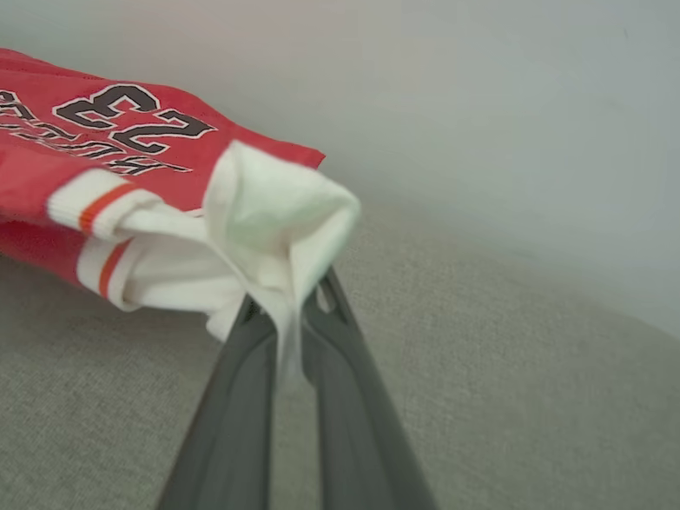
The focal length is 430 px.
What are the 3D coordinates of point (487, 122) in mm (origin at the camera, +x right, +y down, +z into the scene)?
(141, -127, 419)

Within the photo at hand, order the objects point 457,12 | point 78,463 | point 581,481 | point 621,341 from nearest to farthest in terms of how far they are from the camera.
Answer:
point 78,463 → point 581,481 → point 621,341 → point 457,12

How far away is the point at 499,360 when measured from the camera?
258 mm

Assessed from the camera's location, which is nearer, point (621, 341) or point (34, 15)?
point (621, 341)

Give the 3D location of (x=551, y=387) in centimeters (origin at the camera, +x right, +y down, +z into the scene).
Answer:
(12.0, 7.5, 26.0)

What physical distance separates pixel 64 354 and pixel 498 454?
0.694ft

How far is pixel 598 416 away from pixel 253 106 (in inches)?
16.06

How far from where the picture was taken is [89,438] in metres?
0.162

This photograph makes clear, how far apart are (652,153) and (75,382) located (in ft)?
1.582

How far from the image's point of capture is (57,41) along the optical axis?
0.455 meters

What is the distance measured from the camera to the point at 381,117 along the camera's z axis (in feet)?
1.440

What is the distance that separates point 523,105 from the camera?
0.400 metres

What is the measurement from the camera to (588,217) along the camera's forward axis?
0.471m

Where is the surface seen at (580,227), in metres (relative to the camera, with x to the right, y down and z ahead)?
(0.256, -0.031, 0.482)

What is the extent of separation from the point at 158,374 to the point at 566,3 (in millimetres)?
387

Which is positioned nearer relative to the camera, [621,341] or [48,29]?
[621,341]

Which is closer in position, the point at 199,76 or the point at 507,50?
the point at 507,50

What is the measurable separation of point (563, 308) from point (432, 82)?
0.228 meters

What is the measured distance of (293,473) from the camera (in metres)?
0.178

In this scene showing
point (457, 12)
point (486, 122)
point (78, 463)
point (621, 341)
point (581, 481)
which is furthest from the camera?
point (486, 122)

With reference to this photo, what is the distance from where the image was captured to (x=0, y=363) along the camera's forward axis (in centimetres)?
16.6

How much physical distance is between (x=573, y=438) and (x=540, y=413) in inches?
0.81

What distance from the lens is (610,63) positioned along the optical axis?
1.180 ft
